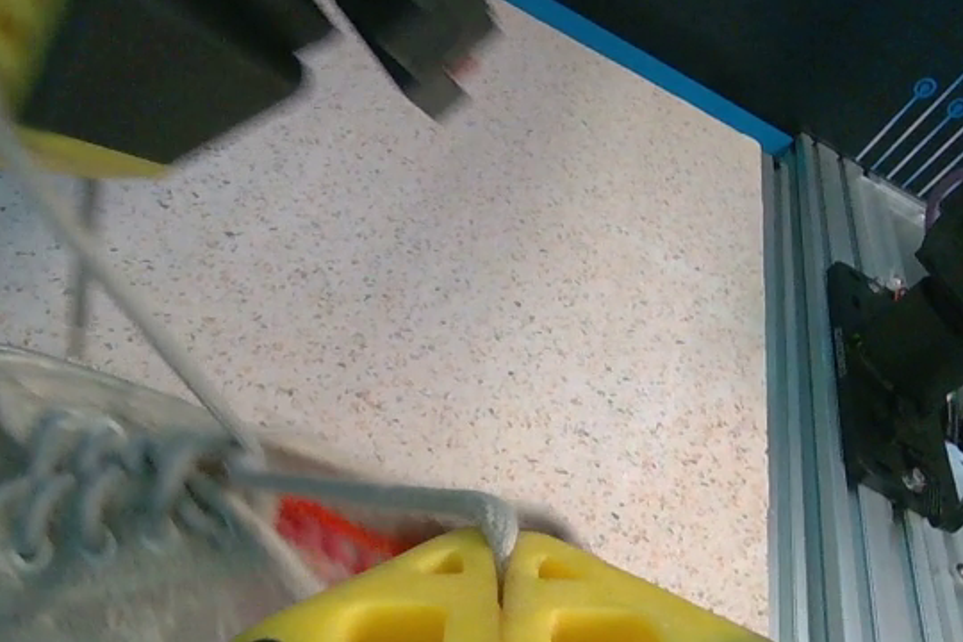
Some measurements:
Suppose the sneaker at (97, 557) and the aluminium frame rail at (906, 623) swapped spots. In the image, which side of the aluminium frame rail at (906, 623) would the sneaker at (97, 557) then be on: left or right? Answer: right
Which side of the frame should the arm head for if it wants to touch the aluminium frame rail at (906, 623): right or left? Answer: right
